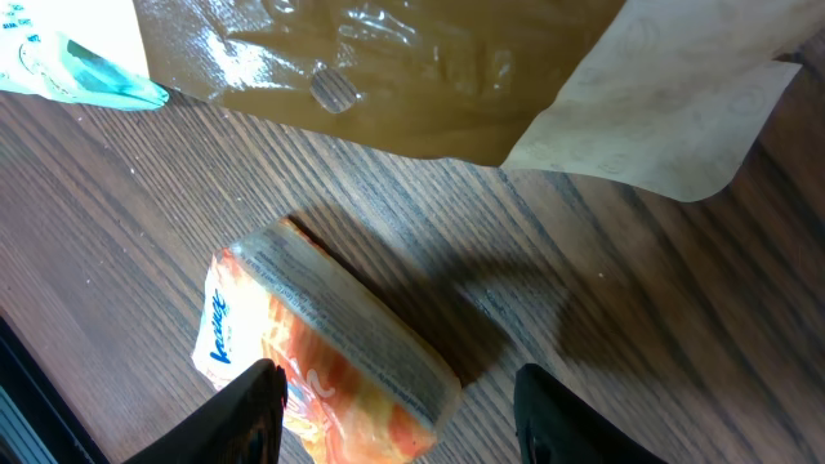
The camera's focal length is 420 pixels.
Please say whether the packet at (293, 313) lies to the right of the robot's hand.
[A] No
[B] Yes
[A] No
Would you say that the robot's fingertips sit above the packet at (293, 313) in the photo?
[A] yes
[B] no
[B] no
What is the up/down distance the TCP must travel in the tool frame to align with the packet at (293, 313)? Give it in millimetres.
9 millimetres up.
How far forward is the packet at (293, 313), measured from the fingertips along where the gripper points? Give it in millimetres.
14 millimetres.
